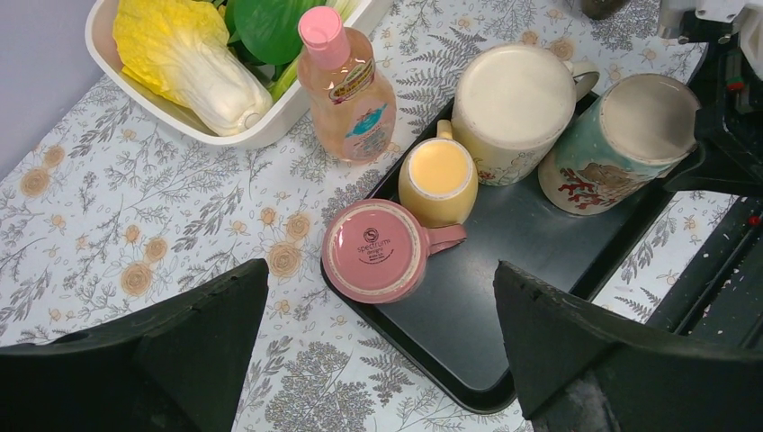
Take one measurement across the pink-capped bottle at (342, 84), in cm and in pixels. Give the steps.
Actual span ~ 6.2 cm
Edges: (309, 95), (380, 72)
Apparent span = sqrt((380 - 309)**2 + (95 - 72)**2) = 75 px
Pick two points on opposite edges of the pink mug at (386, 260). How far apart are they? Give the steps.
Actual span ~ 7.9 cm
Edges: (373, 302), (404, 208)
Apparent span = sqrt((404 - 373)**2 + (302 - 208)**2) = 99 px
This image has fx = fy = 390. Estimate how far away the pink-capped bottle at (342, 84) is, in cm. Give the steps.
Distance from the camera = focal length * actual span / apparent span = 390 * 6.2 / 75 = 32.2 cm
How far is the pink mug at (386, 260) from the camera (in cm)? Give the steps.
Distance from the camera = focal length * actual span / apparent span = 390 * 7.9 / 99 = 31.1 cm
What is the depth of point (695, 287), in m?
0.389
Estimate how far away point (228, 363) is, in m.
0.112
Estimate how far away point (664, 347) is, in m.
0.067
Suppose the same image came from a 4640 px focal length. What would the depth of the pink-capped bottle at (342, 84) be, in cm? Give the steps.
Distance from the camera = focal length * actual span / apparent span = 4640 * 6.2 / 75 = 383.6 cm
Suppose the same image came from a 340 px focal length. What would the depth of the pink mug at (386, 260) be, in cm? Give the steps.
Distance from the camera = focal length * actual span / apparent span = 340 * 7.9 / 99 = 27.1 cm
